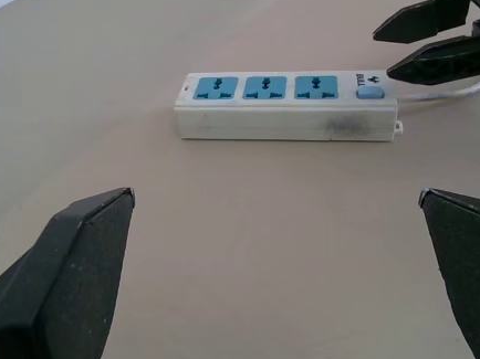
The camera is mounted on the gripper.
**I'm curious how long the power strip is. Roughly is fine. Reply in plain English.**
Judging from the image, the power strip is about 17 centimetres long.

